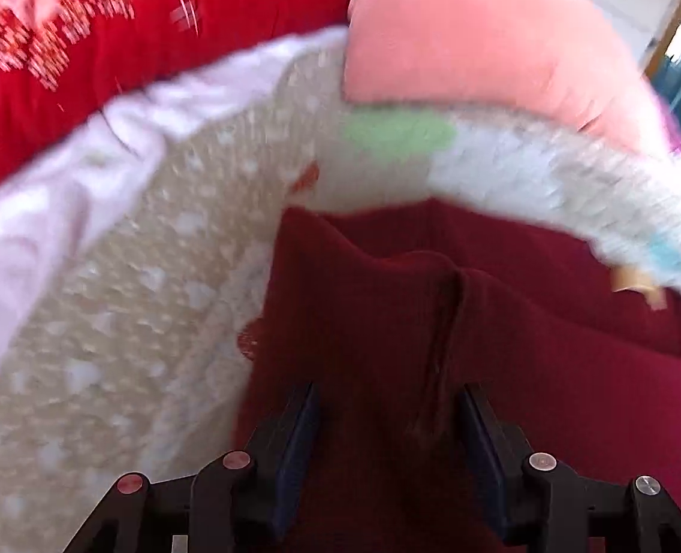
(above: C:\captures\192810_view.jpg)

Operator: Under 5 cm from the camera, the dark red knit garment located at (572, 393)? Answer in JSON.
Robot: {"estimate": false}
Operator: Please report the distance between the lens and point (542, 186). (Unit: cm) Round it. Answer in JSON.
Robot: {"estimate_cm": 24}
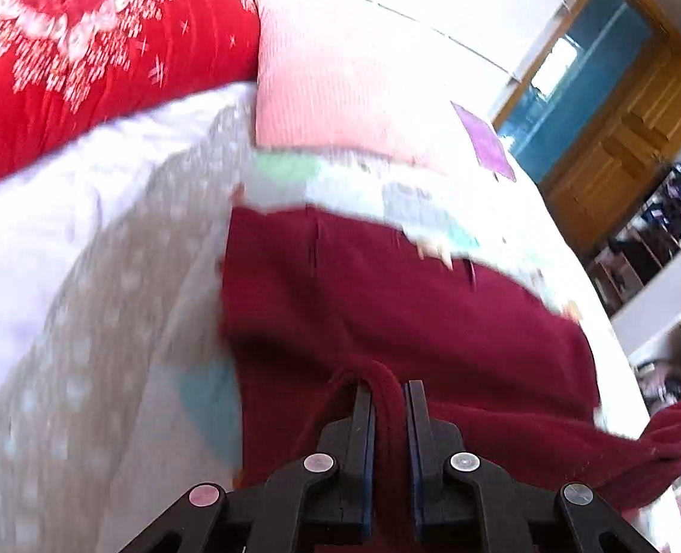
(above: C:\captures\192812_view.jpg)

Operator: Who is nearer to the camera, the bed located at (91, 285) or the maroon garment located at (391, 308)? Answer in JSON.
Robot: {"estimate": "bed"}
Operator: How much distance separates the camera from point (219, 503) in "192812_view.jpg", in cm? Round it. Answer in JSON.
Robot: {"estimate_cm": 6}
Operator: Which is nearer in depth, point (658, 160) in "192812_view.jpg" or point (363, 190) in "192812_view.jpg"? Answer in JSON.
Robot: {"estimate": "point (363, 190) in \"192812_view.jpg\""}
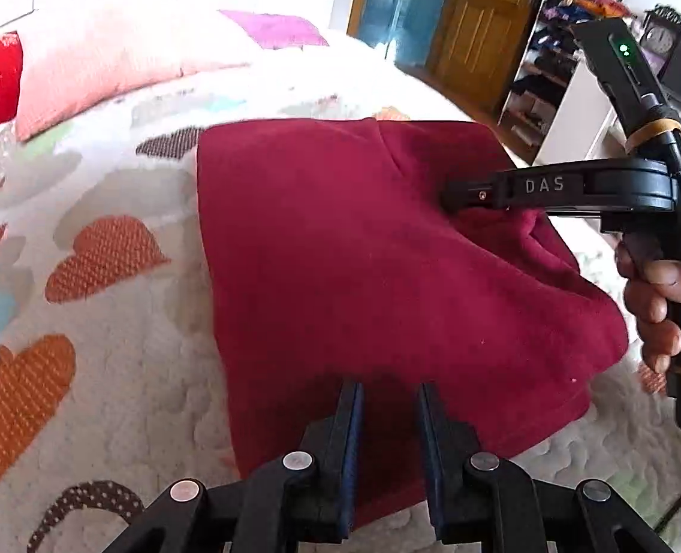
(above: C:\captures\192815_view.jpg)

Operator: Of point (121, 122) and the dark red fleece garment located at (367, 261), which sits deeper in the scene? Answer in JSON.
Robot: {"estimate": "point (121, 122)"}
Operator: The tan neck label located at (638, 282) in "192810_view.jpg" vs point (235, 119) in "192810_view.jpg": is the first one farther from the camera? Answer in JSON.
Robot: {"estimate": false}
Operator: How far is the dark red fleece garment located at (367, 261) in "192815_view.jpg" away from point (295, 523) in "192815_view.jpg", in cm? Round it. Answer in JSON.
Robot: {"estimate_cm": 11}
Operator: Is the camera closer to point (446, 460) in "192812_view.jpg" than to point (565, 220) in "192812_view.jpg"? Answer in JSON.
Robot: {"estimate": true}
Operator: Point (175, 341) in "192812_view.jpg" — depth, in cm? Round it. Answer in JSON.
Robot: {"estimate_cm": 24}
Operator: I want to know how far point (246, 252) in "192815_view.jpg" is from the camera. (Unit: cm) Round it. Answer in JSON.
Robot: {"estimate_cm": 17}
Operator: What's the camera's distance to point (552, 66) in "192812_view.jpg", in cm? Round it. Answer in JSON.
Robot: {"estimate_cm": 229}
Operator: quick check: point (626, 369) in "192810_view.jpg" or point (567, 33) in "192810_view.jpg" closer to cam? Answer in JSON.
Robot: {"estimate": "point (626, 369) in \"192810_view.jpg\""}
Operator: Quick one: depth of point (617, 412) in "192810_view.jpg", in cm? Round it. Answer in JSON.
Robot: {"estimate_cm": 12}
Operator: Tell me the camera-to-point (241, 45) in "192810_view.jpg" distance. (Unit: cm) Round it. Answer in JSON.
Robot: {"estimate_cm": 34}
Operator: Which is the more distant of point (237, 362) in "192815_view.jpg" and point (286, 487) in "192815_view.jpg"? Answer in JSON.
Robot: {"estimate": "point (237, 362) in \"192815_view.jpg\""}
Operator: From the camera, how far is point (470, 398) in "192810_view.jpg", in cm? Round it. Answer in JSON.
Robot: {"estimate_cm": 10}
